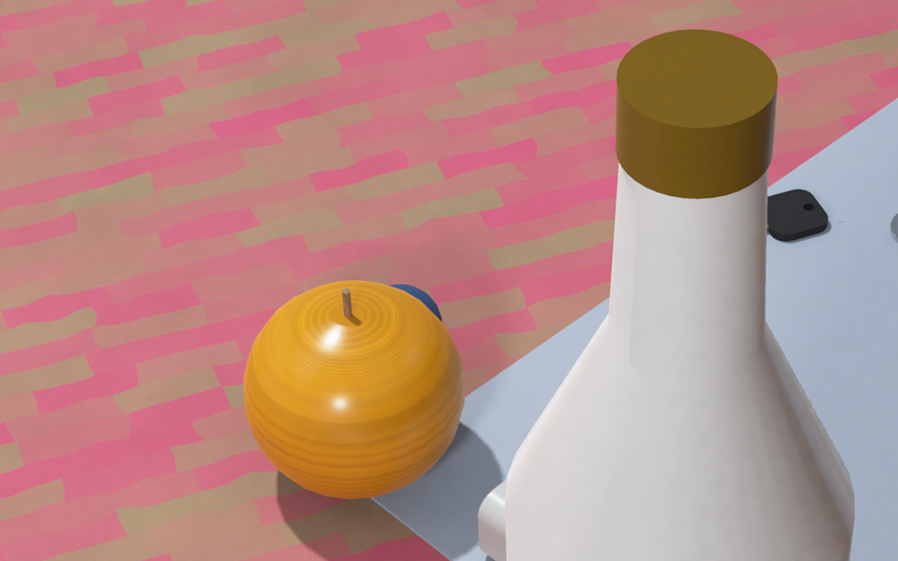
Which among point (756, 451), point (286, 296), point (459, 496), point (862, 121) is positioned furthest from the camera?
point (862, 121)

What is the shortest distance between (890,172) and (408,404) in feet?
0.794

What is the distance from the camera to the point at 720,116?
1.470ft

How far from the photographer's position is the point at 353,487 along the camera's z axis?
760mm

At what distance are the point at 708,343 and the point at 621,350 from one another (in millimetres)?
20

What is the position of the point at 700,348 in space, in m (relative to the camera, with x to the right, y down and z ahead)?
(0.050, 0.013, 0.483)

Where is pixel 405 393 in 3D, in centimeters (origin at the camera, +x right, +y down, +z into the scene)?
(-1.3, 3.5, 74.7)

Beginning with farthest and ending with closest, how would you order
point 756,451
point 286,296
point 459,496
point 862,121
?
point 862,121, point 286,296, point 459,496, point 756,451

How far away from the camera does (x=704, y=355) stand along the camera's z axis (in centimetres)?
48.4

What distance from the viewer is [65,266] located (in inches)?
34.52

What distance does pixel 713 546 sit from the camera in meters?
0.500

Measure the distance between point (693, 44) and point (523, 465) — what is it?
11.1 cm

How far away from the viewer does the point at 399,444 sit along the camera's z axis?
751 millimetres

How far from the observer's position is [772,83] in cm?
45.5

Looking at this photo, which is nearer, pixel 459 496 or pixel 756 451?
pixel 756 451

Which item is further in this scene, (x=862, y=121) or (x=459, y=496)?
(x=862, y=121)

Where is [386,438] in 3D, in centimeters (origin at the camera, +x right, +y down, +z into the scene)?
(-1.9, 4.8, 74.8)

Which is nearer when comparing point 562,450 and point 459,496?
point 562,450

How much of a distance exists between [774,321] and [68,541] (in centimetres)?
25.1

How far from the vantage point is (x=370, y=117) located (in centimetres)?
93.4

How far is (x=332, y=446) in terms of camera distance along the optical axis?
74.8cm

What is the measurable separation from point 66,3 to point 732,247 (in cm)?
57.7

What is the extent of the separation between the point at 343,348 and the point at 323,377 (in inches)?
0.44
